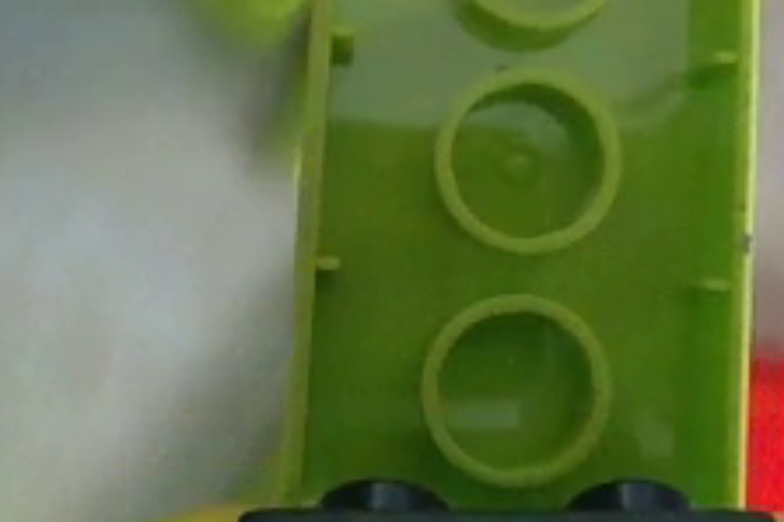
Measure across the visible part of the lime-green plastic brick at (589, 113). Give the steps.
Physical span ≈ 3.2 cm
Edge pixels: (308, 104), (749, 119)
Span in pixels = √((749 − 308)² + (119 − 104)²) = 441 px
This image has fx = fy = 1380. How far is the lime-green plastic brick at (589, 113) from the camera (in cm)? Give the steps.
Depth = focal length × physical span / span in pixels = 1380 × 3.2 / 441 = 10.0 cm
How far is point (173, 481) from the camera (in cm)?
18.6
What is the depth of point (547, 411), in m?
0.099
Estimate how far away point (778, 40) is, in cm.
24.3
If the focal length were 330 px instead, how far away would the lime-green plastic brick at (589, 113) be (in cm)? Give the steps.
Depth = focal length × physical span / span in pixels = 330 × 3.2 / 441 = 2.4 cm
